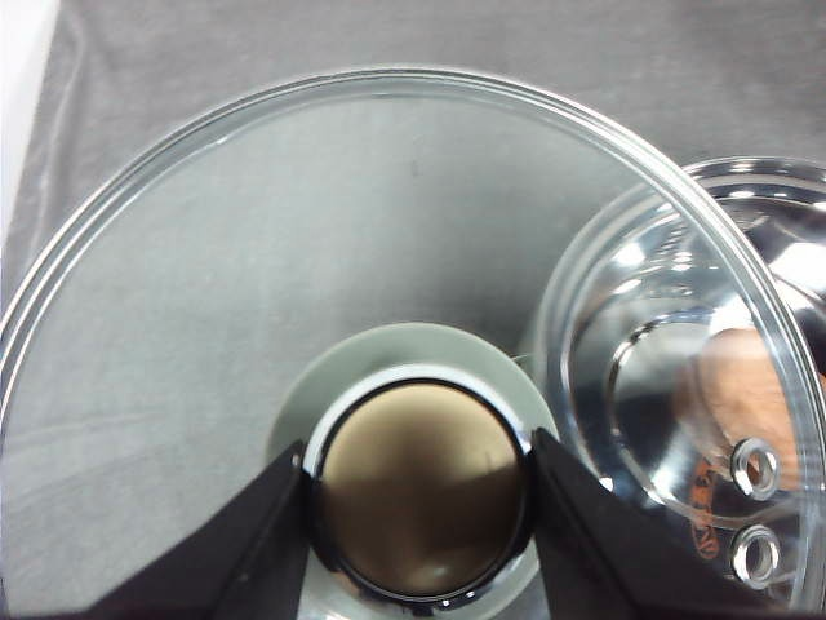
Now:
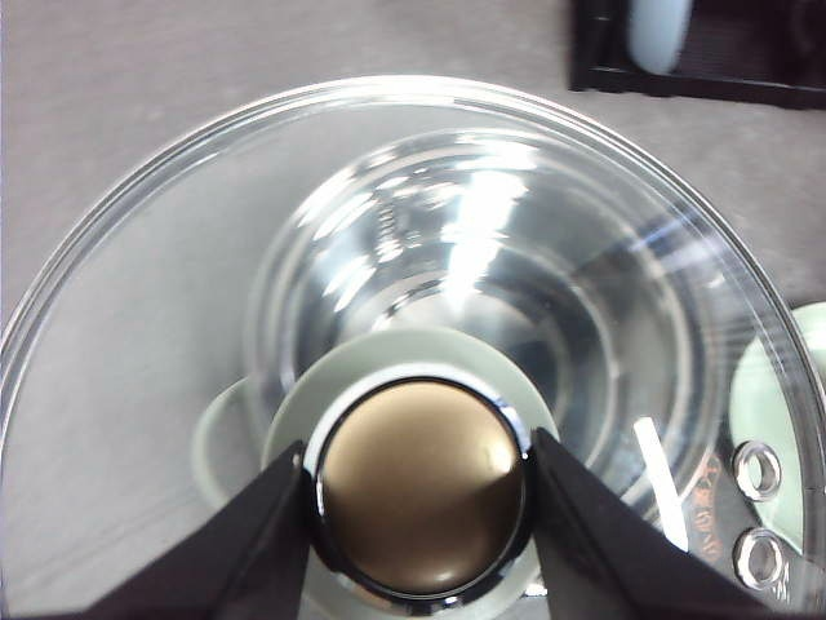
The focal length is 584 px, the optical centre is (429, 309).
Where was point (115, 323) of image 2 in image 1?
[369, 270]
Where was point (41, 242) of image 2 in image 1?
[322, 182]
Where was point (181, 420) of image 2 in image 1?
hidden
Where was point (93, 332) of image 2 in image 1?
[349, 273]
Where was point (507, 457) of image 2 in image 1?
moved
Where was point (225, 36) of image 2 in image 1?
[520, 23]
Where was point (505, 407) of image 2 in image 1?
moved
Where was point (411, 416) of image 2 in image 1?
moved
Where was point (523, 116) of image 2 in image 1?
out of view
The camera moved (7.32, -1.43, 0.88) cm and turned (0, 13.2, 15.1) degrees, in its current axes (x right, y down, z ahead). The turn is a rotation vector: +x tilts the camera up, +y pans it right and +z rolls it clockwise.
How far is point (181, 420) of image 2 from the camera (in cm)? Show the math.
In image 1: hidden, so can't triangulate
Estimated depth ≈ 41.4 cm
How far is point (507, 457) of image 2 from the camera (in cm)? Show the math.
In image 1: it moved, so can't triangulate
Estimated depth ≈ 10.8 cm
